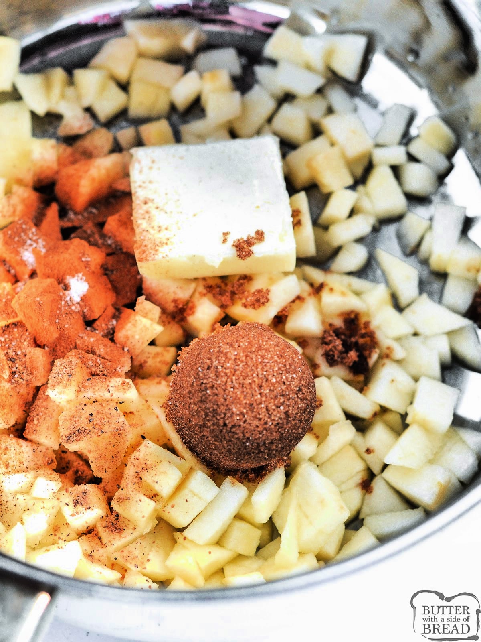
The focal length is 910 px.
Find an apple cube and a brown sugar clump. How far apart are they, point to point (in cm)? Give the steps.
Apple cube: at (423, 484), depth ≈ 21.6 cm
Brown sugar clump: at (241, 399), depth ≈ 19.6 cm
Gap across the image ≈ 4.9 cm
Depth gap = 21.6 − 19.6 = 2.0 cm
Straight-line distance = √(gap across the image² + depth gap²) = √(4.9² + 2.0²) = 5.3 cm
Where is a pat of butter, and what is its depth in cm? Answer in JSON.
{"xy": [211, 209], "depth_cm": 22.6}
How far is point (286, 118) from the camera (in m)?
0.254
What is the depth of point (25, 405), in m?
0.215
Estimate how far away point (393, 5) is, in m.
0.241
